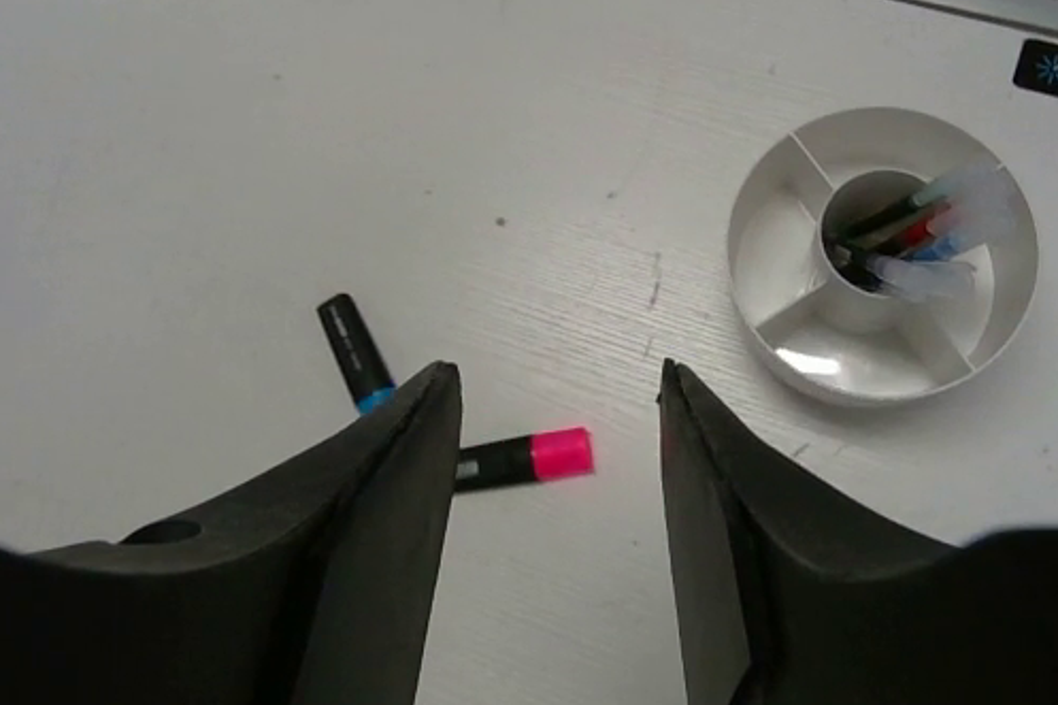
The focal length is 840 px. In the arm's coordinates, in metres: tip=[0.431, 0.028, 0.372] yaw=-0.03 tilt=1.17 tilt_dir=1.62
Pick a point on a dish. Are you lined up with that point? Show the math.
Dish: pixel (978, 329)
Where the gripper would land if lowered vertically: (691, 480)
Error right in the picture ≈ 0.158 m
Error up in the picture ≈ 0.077 m
Picture right, in the arm's axes = (cos(yaw), sin(yaw)) = (cos(-0.03), sin(-0.03)) = (1.000, -0.030)
Picture up, in the arm's axes = (-sin(yaw), cos(yaw)) = (0.030, 1.000)
Move = error right × picture right + error up × picture up = 0.158 × (1.000, -0.030) + 0.077 × (0.030, 1.000) = (0.160, 0.072) m
Target = tip + move = (0.431, 0.028) + (0.160, 0.072) = (0.591, 0.100) m
Distance to move = √(0.160² + 0.072²) = 0.175 m
Lined up (within 0.02 m)? 0.175 ≥ 0.02, so no
